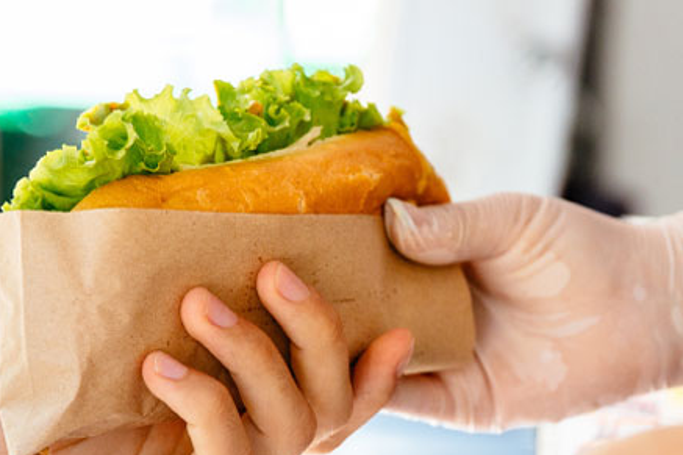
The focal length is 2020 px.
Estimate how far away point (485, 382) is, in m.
0.756
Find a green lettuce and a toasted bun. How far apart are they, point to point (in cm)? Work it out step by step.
Green lettuce: pixel (197, 133), depth ≈ 67.0 cm
Toasted bun: pixel (293, 182), depth ≈ 67.6 cm
Gap across the image ≈ 3.5 cm
Depth gap = 67.6 - 67.0 = 0.6 cm
Distance = √(gap across the image² + depth gap²) = √(3.5² + 0.6²) = 3.6 cm
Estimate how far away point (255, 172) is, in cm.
67.3
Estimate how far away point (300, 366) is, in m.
0.678
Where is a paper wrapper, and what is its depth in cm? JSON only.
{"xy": [141, 288], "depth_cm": 64.6}
